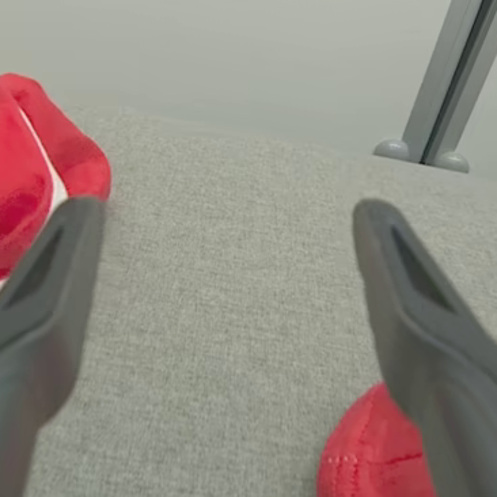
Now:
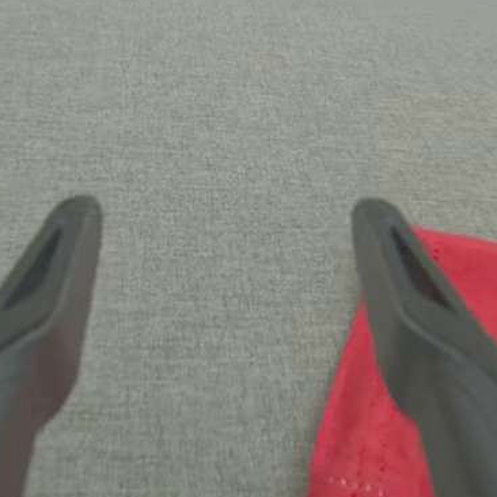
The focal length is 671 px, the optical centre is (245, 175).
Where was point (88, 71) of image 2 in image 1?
[249, 233]
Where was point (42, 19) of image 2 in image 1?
[212, 184]
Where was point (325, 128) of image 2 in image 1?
hidden
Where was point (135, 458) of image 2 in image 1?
out of view
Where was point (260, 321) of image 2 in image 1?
hidden
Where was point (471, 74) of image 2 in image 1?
out of view
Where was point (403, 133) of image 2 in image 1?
out of view
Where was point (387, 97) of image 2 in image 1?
out of view
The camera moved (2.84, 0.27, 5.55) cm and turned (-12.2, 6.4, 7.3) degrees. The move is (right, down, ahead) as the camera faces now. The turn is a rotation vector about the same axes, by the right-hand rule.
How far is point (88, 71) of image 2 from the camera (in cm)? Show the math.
Same point in image 1: (249, 233)
Lens distortion: small
With the camera's turn undone = (249, 233) rotated by (12.2, -6.4, -7.3) degrees = (172, 94)
Disparity in x = 172 − 88 = 84 px
Pixels from centre = 172 − 245 = -73 px
Depth = (focal length × move right − pixels from centre × move ahead) ÷ disparity = (671 × 2.84 − (-73) × 5.55) ÷ 84 = (1905.64 − (-405.15)) ÷ 84 = 2310.79 ÷ 84 = 27.5 cm
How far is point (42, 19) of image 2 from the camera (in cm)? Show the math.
Same point in image 1: (212, 184)
Lens distortion: small
With the camera's turn undone = (212, 184) rotated by (12.2, -6.4, -7.3) degrees = (127, 48)
Disparity in x = 127 − 42 = 85 px
Pixels from centre = 127 − 245 = -118 px
Depth = (focal length × move right − pixels from centre × move ahead) ÷ disparity = (671 × 2.84 − (-118) × 5.55) ÷ 85 = (1905.64 − (-654.9)) ÷ 85 = 2560.54 ÷ 85 = 30.1 cm
